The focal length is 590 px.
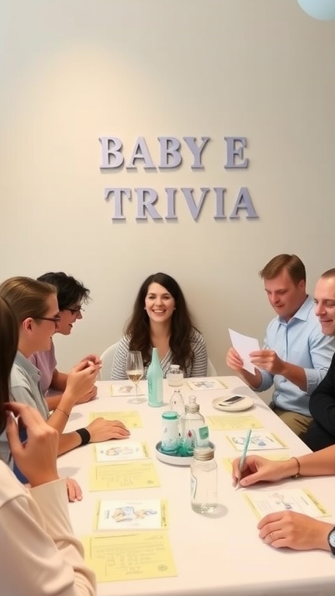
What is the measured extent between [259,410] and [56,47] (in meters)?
2.25

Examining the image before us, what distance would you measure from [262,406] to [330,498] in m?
0.83

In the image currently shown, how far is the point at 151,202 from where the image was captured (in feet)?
11.1

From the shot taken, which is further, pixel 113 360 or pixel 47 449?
pixel 113 360

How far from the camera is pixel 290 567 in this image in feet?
4.05

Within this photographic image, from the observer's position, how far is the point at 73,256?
3.37 metres

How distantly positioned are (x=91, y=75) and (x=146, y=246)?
39.2 inches

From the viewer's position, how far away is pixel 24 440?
1.30m

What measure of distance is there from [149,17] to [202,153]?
80 cm

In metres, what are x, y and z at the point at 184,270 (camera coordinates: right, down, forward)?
(0.10, -0.16, 3.45)

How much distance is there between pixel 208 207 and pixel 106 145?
2.23 ft

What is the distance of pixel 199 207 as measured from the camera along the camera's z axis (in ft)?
11.2

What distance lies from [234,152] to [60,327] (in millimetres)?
1490

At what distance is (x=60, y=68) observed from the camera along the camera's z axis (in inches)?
128

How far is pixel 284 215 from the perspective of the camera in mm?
3491

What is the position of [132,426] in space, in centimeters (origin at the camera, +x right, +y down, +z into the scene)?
(-13, 46, 214)

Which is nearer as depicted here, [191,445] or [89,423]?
[191,445]

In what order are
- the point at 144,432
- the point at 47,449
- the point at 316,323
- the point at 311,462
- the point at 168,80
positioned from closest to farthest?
the point at 47,449, the point at 311,462, the point at 144,432, the point at 316,323, the point at 168,80

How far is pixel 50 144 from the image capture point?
129 inches

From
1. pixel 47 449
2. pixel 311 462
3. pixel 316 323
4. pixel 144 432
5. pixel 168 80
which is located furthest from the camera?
pixel 168 80

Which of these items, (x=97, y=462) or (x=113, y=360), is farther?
(x=113, y=360)

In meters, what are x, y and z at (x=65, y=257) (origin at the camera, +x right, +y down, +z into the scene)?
(-0.58, -0.23, 3.37)

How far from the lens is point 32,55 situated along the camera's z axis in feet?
10.6
